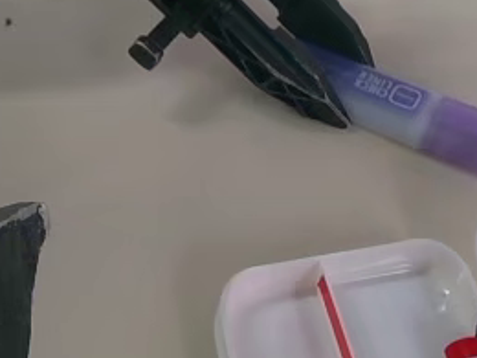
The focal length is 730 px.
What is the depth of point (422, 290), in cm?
25.6
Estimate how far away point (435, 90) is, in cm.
32.3
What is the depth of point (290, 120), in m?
0.31
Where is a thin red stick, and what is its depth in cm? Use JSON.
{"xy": [323, 287], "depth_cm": 25.6}
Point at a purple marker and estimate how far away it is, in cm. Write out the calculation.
Position in the image: (446, 129)
Endpoints: (396, 140), (416, 86)
Size in the image = √((416 − 396)² + (140 − 86)²) = 58 px
Real size ≈ 2.4 cm
Depth = focal length × real size ÷ size in the image = 730 × 2.4 ÷ 58 = 30.2 cm
